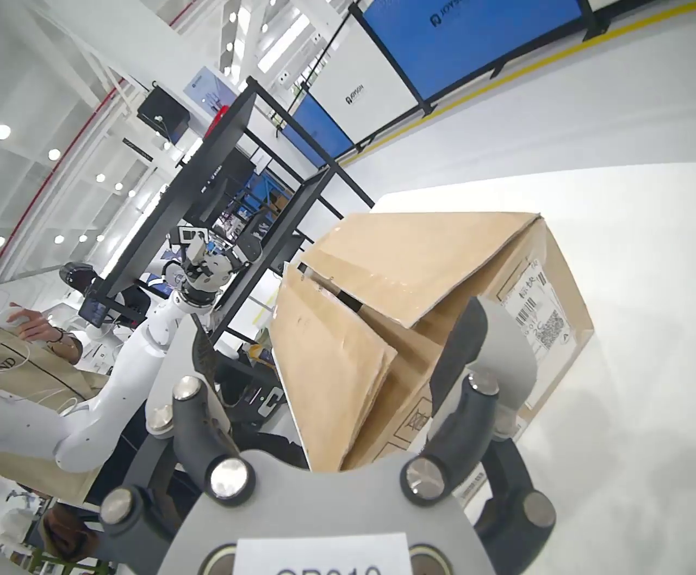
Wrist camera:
depth reading for the surface at (488, 393) (centimeters) ... 6.9
distance from camera to the surface at (136, 386) (centimeters) ... 49.0
the surface at (115, 381) camera depth (centimeters) ... 48.3
farther of the surface at (635, 241) and the surface at (616, 389) ... surface at (635, 241)
